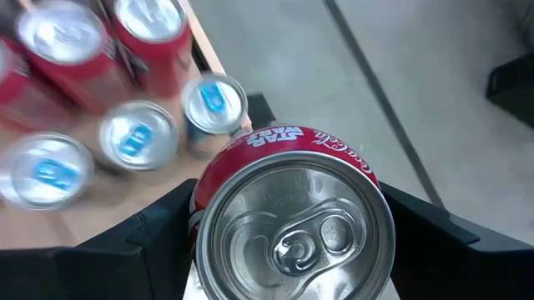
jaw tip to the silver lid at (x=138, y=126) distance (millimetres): 148
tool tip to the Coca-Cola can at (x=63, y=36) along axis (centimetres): 13.6
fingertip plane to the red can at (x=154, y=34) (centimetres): 15.9
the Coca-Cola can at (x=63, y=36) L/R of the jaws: left
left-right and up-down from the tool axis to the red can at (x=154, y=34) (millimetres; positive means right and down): (-108, -65)
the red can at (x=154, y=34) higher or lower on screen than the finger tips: higher
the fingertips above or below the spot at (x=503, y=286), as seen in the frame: above
